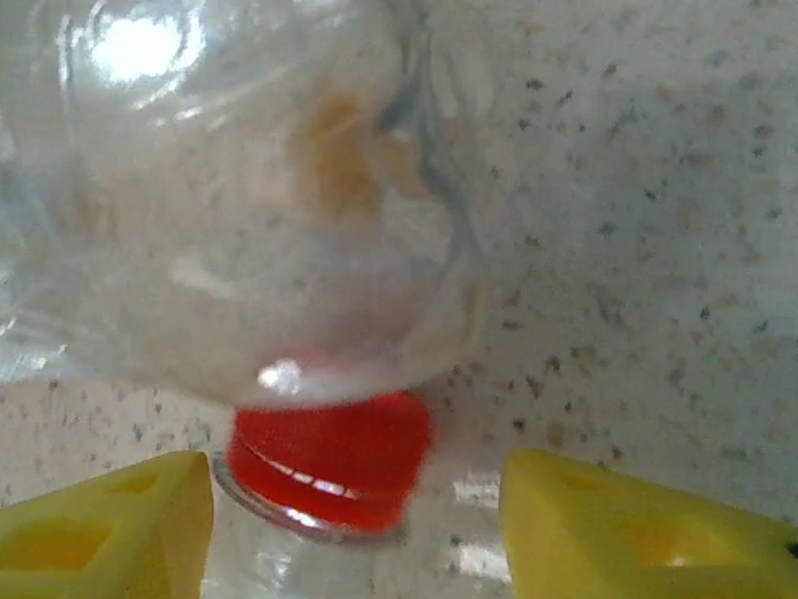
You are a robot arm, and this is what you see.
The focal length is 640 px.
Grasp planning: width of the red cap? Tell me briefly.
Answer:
Around 1.6 cm across.
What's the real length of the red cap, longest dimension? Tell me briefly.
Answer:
Estimated 2.8 cm.
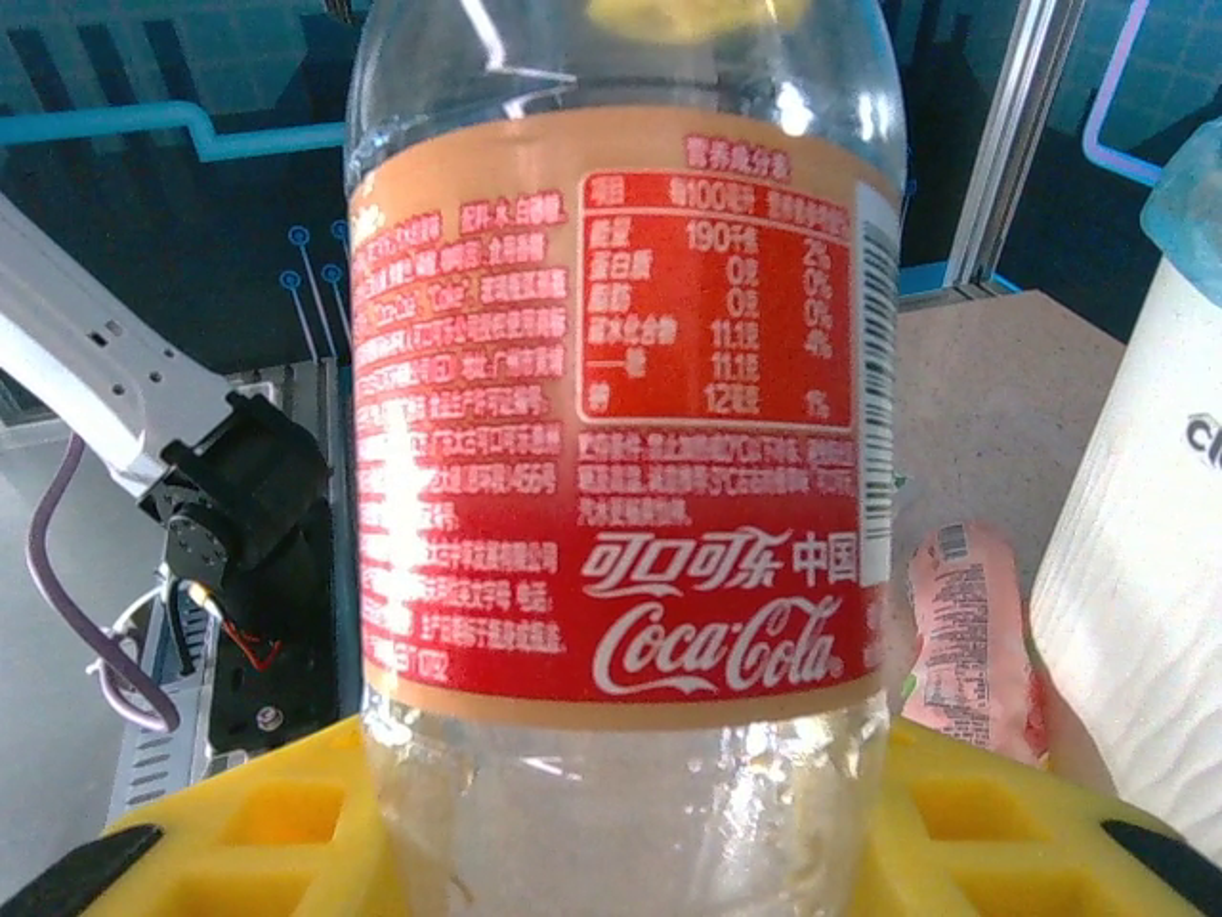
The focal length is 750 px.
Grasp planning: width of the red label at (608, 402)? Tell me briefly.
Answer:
Around 4.5 cm across.
